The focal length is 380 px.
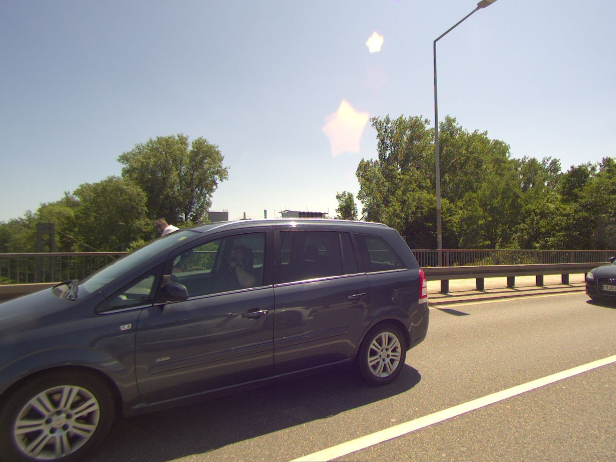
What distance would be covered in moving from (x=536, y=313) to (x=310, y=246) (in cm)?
599

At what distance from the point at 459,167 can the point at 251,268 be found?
67.5m

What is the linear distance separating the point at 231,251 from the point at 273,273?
2.13ft

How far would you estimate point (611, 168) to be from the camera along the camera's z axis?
3084 cm

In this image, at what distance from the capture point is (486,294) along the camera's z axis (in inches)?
357

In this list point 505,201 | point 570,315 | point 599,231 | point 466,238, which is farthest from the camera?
point 505,201

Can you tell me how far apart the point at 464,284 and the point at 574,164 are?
2804cm

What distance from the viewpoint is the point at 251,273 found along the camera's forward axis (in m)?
4.72

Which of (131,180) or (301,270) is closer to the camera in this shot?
(301,270)

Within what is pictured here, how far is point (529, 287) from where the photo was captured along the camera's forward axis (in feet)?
33.8

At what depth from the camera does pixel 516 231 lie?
3866 centimetres

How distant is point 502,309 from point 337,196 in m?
39.1

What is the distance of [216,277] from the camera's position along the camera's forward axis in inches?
119

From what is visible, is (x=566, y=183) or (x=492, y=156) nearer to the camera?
(x=566, y=183)

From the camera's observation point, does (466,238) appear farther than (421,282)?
Yes

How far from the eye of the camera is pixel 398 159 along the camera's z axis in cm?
6732

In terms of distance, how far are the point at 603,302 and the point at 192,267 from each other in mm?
9611

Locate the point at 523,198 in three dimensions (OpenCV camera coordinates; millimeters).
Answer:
(25226, -3653, 43040)

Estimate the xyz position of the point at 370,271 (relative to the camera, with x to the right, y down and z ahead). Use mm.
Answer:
(616, 376, 3666)

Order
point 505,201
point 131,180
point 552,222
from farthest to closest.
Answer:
point 131,180 → point 505,201 → point 552,222

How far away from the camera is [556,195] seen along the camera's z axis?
32.7m

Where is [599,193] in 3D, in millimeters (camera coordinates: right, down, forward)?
(21900, -2687, 27175)

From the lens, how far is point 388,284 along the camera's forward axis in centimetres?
376
